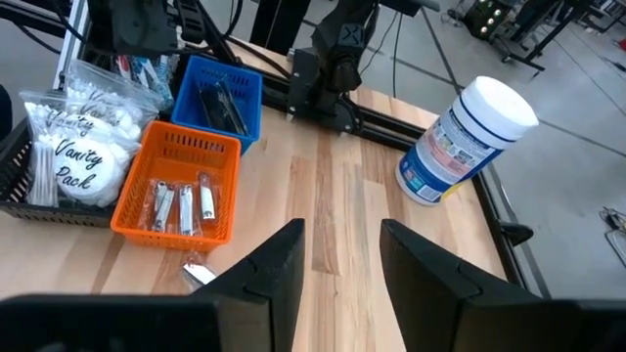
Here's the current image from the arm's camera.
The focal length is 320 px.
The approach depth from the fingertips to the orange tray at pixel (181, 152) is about 30.6 centimeters.
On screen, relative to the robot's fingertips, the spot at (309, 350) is lower.
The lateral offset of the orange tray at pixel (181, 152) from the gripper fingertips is 18.4 centimeters left.
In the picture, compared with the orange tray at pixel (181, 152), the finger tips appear lower.
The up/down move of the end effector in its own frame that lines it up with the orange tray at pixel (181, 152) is 6.0 centimeters down.
